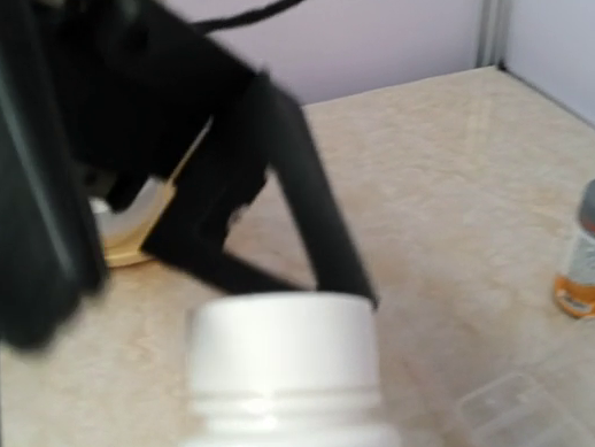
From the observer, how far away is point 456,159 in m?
0.647

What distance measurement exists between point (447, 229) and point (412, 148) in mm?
150

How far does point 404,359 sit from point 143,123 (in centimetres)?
32.4

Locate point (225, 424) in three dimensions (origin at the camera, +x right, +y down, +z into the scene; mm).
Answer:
(-9, 26, 72)

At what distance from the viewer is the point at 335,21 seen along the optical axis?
2.496 feet

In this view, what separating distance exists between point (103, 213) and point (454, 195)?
0.343 metres

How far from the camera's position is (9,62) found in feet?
0.229

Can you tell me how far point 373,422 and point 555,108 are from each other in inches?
30.16

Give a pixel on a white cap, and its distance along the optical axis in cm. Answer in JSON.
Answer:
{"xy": [283, 372], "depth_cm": 7.3}

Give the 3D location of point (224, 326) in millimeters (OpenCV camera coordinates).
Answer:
(-10, 14, 77)

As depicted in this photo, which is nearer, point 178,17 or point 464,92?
point 178,17

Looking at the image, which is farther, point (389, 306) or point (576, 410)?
point (389, 306)

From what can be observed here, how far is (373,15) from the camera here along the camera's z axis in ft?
2.560

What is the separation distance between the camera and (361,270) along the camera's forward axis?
0.151 m

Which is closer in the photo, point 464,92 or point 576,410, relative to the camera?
point 576,410

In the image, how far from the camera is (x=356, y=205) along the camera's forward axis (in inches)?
23.01

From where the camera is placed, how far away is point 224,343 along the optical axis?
7.6 cm

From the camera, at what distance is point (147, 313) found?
476mm

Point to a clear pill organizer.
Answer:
[541,424]
